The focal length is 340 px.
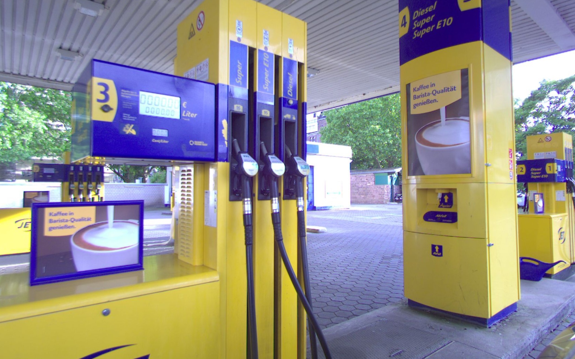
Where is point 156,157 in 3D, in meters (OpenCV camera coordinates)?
(-0.56, -0.09, 1.46)

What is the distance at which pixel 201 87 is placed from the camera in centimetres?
159

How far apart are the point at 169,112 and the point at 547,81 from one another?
93.1 feet

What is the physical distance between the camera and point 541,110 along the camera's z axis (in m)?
23.5

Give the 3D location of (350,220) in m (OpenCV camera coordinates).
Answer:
(3.02, 1.87, 16.52)

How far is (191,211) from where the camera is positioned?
27.9 ft

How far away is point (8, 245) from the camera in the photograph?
6420 millimetres

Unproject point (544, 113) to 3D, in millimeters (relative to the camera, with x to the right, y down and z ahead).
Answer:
(17270, -4271, 23381)

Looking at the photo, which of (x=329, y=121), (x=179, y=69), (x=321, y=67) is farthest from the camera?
(x=329, y=121)

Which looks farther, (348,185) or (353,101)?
(348,185)

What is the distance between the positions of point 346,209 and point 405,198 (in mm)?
20468

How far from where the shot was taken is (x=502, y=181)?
3.50 meters

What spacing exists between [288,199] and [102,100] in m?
9.77

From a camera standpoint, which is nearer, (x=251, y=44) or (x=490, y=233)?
(x=251, y=44)

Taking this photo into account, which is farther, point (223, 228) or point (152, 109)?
point (223, 228)

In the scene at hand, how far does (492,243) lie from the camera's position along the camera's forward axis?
9378 mm

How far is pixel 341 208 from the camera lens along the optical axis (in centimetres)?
2497

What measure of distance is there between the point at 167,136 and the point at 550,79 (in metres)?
28.5

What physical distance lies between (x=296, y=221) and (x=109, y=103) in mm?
9968

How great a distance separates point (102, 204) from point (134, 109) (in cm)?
719

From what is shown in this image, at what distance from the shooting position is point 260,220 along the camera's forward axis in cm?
1071

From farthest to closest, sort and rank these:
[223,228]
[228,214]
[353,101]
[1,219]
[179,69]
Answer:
[228,214] → [353,101] → [223,228] → [1,219] → [179,69]

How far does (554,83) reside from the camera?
908 inches
